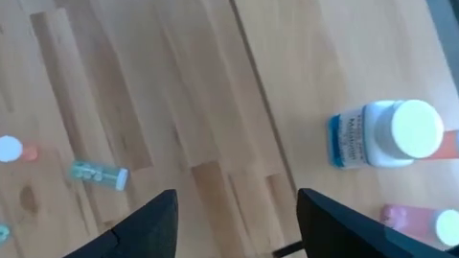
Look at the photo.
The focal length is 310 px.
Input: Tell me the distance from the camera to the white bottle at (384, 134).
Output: 20.8 cm.
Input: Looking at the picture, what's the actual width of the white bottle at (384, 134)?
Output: 4.7 cm.
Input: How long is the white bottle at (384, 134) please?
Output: 8.6 cm.
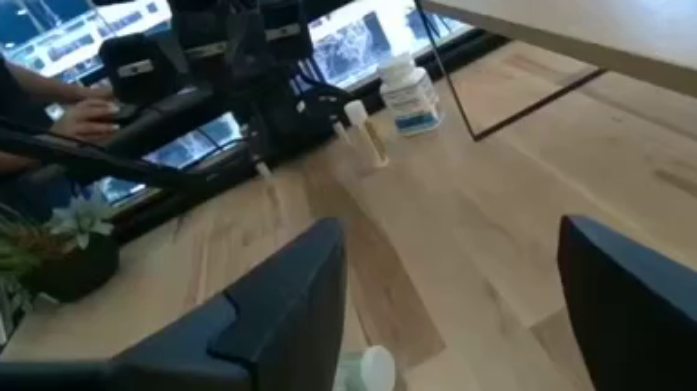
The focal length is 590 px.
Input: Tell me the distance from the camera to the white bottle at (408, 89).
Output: 61.4 cm.
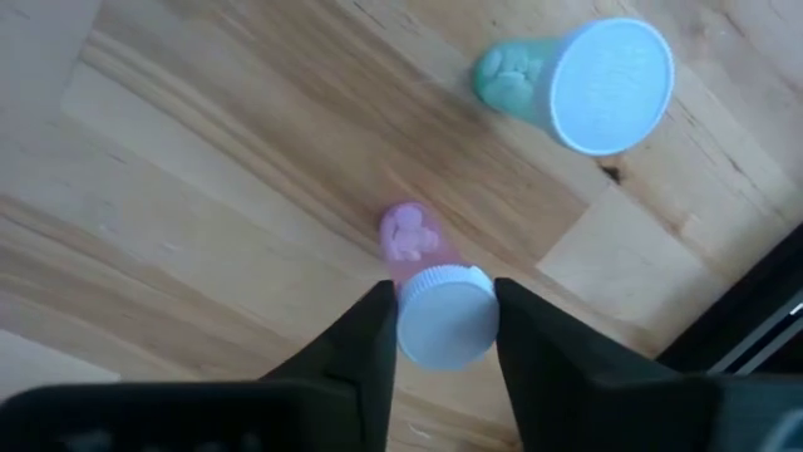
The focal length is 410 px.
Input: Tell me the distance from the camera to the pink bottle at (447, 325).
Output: 9.5 cm.
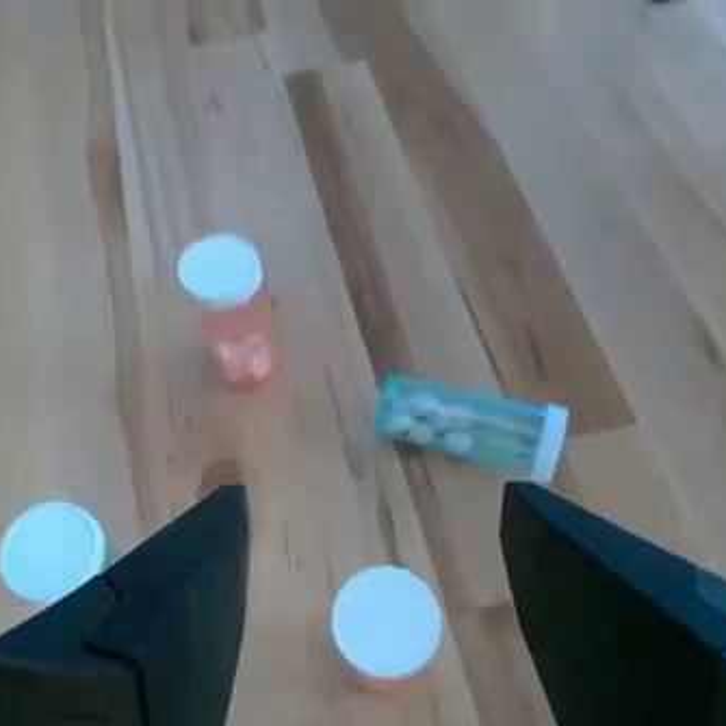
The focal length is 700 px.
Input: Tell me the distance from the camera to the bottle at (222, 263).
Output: 22.5 cm.
